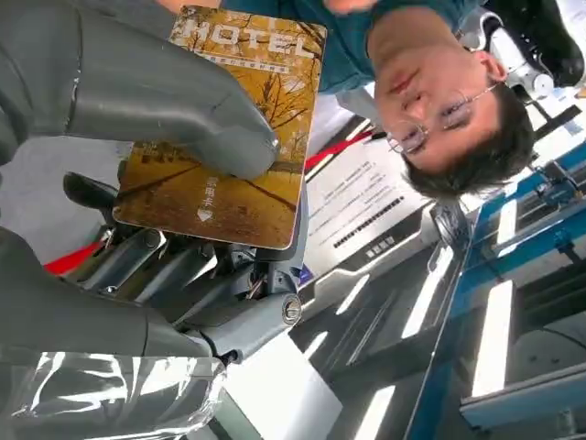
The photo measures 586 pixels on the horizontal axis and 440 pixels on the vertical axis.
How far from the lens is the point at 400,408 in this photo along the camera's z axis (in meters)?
2.645

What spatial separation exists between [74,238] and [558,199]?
381.3 centimetres

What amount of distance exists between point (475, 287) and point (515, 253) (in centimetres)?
47.5

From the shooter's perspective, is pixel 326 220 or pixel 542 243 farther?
pixel 326 220

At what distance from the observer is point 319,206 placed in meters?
5.892

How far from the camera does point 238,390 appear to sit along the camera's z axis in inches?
116.74

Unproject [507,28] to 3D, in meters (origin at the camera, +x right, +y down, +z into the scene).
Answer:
(0.762, -0.681, 1.455)

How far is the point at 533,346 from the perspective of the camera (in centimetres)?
291.7

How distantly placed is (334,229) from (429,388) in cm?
356.6

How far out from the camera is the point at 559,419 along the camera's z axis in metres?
1.949

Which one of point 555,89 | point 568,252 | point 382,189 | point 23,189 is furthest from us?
point 382,189

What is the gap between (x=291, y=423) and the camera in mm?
3086

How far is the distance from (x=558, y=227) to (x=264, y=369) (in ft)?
8.538

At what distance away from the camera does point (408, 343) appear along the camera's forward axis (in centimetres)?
336.1

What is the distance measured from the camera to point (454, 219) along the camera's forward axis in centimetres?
408.5

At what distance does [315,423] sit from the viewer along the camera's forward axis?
10.518ft

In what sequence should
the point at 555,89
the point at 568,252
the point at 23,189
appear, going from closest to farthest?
the point at 555,89 < the point at 23,189 < the point at 568,252

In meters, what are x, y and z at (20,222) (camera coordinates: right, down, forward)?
(-1.575, 0.013, 2.178)

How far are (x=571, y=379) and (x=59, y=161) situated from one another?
274.5 cm

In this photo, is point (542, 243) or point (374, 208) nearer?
point (542, 243)

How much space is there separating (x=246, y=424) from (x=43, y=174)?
223.9cm

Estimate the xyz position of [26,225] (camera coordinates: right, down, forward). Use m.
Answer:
(-1.589, 0.035, 2.246)

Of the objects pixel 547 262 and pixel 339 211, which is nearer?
pixel 547 262
